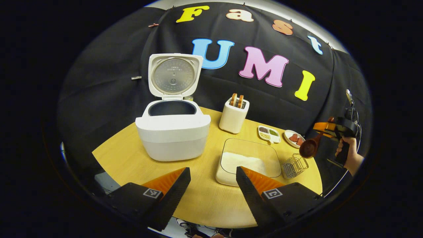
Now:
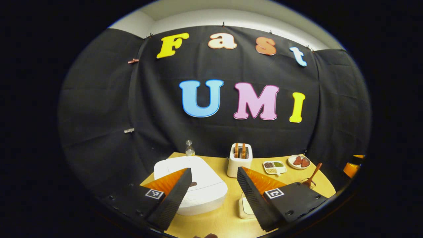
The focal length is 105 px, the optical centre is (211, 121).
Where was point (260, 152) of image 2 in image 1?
[258, 116]
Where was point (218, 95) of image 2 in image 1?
[227, 53]
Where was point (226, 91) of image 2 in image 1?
[236, 52]
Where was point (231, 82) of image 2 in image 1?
[242, 45]
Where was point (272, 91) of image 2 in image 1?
[282, 61]
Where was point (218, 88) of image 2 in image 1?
[228, 47]
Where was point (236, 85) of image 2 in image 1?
[246, 48]
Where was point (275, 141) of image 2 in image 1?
[275, 110]
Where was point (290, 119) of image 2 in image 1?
[296, 94]
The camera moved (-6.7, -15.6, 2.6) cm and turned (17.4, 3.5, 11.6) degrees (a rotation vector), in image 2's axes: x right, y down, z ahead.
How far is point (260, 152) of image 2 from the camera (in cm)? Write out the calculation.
Match in image 1: (258, 116)
Lens distortion: too large to triangulate
Depth ~ 77.5 cm
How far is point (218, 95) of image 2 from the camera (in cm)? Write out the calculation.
Match in image 1: (227, 53)
Lens distortion: too large to triangulate
Depth ~ 74.2 cm
